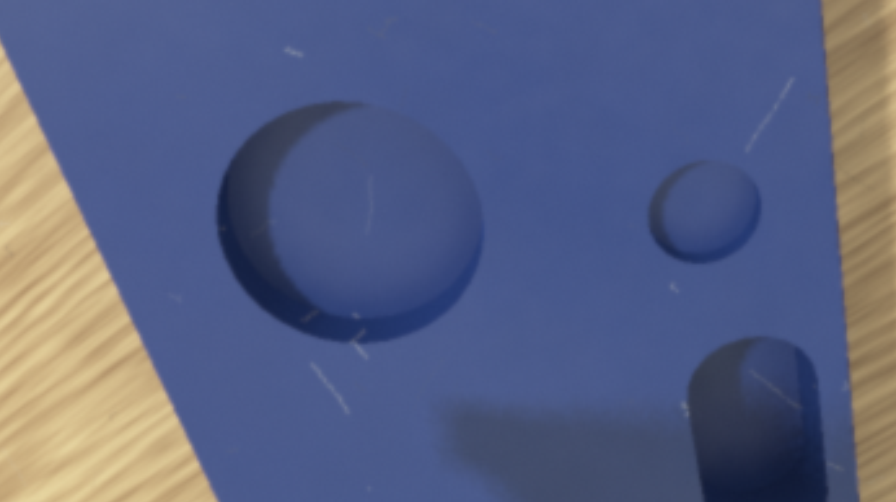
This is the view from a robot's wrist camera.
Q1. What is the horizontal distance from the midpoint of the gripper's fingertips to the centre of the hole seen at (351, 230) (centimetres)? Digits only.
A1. 3.1

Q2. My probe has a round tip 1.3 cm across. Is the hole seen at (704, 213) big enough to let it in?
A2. yes

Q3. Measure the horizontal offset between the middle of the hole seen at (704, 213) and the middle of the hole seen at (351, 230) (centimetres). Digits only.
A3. 6.0

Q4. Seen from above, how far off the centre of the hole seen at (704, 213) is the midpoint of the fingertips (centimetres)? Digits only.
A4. 3.9

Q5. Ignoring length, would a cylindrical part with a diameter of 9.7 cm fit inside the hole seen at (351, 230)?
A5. no

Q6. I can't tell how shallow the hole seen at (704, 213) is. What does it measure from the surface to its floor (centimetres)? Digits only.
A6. 0.4

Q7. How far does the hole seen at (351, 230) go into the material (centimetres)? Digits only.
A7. 0.9

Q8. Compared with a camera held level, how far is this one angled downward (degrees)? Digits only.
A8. 64

